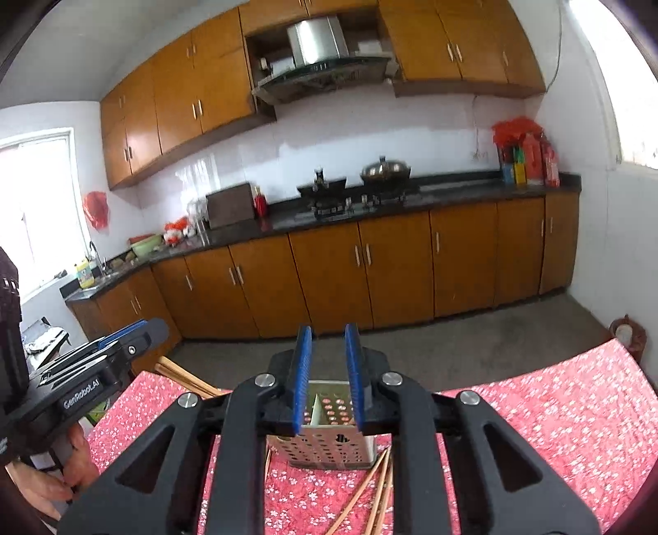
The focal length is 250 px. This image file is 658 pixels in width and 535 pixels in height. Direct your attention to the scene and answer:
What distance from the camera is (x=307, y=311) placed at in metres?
1.524

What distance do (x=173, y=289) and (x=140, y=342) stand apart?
1.784m

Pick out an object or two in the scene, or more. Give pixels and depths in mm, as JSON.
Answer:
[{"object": "pale green perforated holder", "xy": [329, 440], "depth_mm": 236}]

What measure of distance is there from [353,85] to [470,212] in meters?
1.167

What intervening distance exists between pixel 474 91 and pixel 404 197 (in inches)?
41.01

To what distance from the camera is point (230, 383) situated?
1328mm

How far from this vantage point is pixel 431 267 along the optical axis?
1.327 metres

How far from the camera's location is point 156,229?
2087mm

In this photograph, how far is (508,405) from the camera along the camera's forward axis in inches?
11.44

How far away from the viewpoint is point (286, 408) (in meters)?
0.069

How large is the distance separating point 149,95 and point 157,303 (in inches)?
64.96

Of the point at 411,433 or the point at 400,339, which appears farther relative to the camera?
the point at 400,339

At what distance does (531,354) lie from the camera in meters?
0.981

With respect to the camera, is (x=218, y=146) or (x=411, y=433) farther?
(x=218, y=146)

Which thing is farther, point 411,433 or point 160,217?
point 160,217

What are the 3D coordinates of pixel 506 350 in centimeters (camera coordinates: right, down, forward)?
(97.0, 45.6, 108.5)

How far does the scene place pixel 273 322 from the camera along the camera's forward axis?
5.207ft

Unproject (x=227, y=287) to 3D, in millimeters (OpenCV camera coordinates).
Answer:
(-643, 127, 1524)
